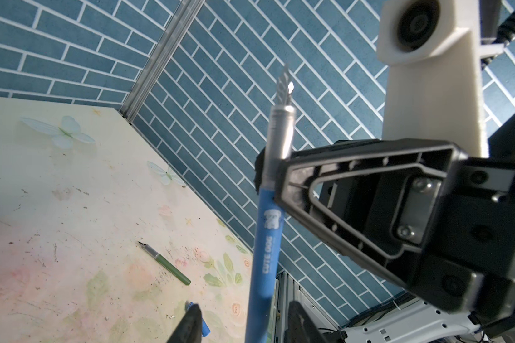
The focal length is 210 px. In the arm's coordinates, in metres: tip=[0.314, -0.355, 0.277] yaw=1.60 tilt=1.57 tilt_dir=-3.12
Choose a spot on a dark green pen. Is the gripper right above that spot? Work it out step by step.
Dark green pen: at (168, 264)
Spot straight below the gripper: (241, 312)
Offset right in the image ≈ 0.035 m, ignoring height (the point only appears left of the landing spot because of the viewpoint)
Offset up in the image ≈ 0.239 m
Image right, in the arm's axes = (cos(yaw), sin(yaw)) = (cos(1.60), sin(1.60)) = (-0.029, 1.000)
Image up, in the arm's axes = (-sin(yaw), cos(yaw)) = (-1.000, -0.029)
Move = offset right × image right + offset up × image up = 0.035 × (-0.029, 1.000) + 0.239 × (-1.000, -0.029) = (-0.240, 0.028) m
Goal = tip + move = (0.314, -0.355) + (-0.240, 0.028) = (0.074, -0.327) m
Length of the move = √((-0.240)² + 0.028²) = 0.242 m
Lined up (within 0.02 m)? 0.242 ≥ 0.02, so no
